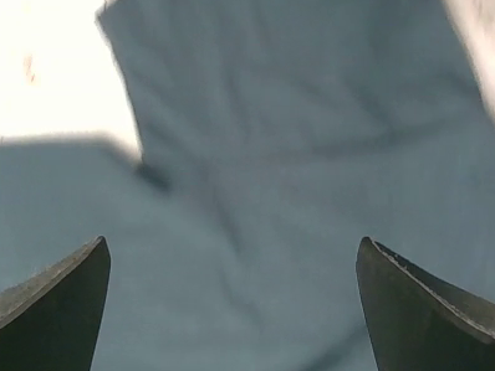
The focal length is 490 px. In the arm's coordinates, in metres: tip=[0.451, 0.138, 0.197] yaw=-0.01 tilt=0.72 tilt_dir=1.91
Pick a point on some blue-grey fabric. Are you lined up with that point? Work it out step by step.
Blue-grey fabric: at (312, 119)
Where the gripper would land, going straight down: (312, 164)
Gap right in the image ≈ 0.000 m
Gap up in the image ≈ 0.029 m
Image right, in the arm's axes = (cos(yaw), sin(yaw)) = (cos(-0.01), sin(-0.01)) = (1.000, -0.010)
Image up, in the arm's axes = (-sin(yaw), cos(yaw)) = (0.010, 1.000)
Move = gap right × image right + gap up × image up = 0.000 × (1.000, -0.010) + 0.029 × (0.010, 1.000) = (0.000, 0.029) m
Goal = tip + move = (0.451, 0.138) + (0.000, 0.029) = (0.451, 0.167) m
Length of the move = √(0.000² + 0.029²) = 0.029 m
Lined up (within 0.02 m)? 0.029 ≥ 0.02, so no
